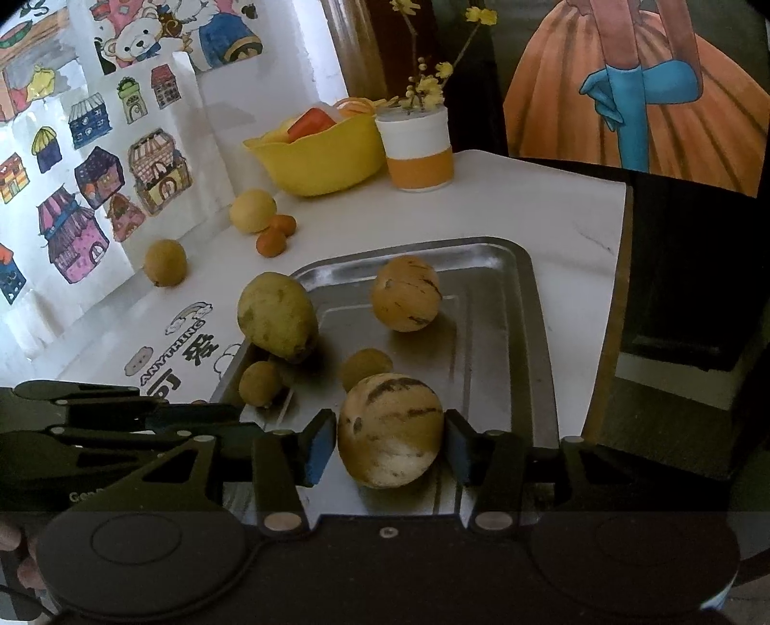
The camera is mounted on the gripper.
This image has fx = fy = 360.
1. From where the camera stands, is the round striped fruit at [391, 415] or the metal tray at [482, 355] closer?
Should be the round striped fruit.
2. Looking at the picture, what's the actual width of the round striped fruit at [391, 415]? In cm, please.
3.9 centimeters
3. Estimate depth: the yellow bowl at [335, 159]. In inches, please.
The yellow bowl at [335, 159] sits about 15.5 inches away.
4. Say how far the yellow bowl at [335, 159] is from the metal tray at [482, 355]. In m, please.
About 0.317 meters.
